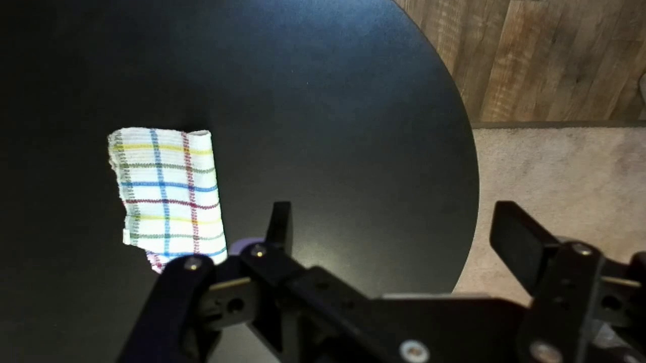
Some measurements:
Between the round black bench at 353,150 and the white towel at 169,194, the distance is 27.6 centimeters.
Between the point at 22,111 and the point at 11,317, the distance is 36.0 centimeters.
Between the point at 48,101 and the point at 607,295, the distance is 56.6 centimeters.
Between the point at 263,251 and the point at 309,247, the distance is 53.0 centimeters.
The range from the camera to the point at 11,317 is 59.7 centimeters.
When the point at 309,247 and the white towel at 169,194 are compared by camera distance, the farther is the point at 309,247.
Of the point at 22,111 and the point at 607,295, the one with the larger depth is the point at 22,111.
